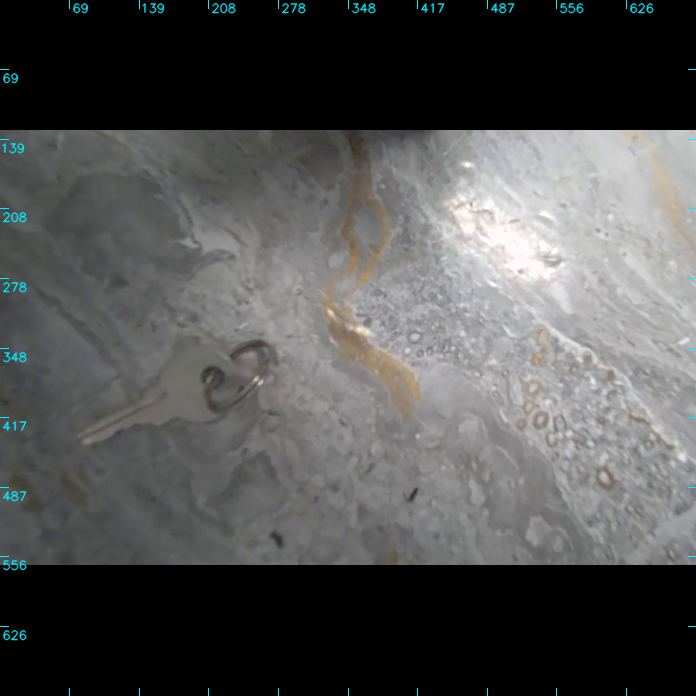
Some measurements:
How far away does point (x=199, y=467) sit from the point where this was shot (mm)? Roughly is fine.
96 mm

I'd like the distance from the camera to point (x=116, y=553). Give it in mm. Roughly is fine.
96 mm

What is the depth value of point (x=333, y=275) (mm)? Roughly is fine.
97 mm

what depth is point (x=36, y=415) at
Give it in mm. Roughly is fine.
97 mm

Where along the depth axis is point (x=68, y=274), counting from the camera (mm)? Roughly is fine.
97 mm

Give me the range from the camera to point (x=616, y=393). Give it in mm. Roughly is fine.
95 mm

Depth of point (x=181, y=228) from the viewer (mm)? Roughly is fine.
97 mm

